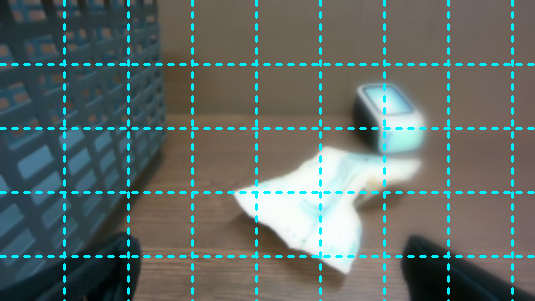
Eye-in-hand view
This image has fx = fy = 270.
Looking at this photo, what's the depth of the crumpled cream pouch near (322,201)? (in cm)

Estimated at 31.1 centimeters.

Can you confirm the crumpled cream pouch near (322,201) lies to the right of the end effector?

yep

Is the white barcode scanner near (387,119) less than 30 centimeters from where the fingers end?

nope

